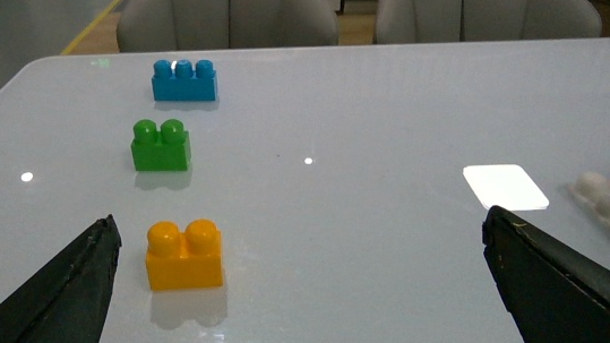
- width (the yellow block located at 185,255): 6.2 cm
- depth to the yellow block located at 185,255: 37.4 cm
